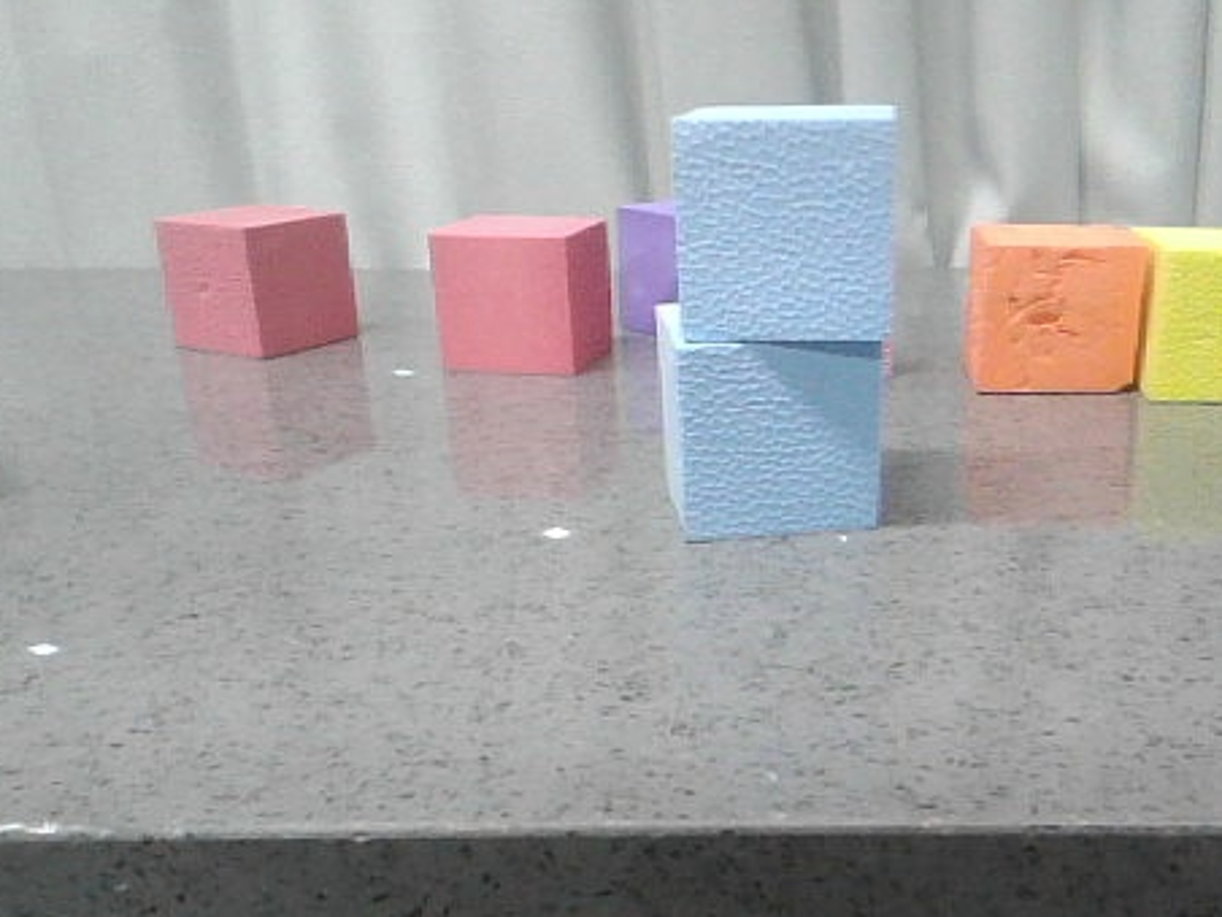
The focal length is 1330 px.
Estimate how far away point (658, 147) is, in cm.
83.7
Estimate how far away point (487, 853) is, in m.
0.257
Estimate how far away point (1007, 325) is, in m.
0.534
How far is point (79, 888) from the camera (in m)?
0.260
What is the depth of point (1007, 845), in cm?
25.6
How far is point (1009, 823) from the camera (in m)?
0.256
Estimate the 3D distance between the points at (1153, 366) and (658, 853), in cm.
35.5
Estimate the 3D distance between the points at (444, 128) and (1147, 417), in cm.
50.5
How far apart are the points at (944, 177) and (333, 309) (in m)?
0.410
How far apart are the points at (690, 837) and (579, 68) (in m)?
0.669
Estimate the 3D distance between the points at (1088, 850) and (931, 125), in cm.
69.3
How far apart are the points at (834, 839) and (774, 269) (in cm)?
17.7
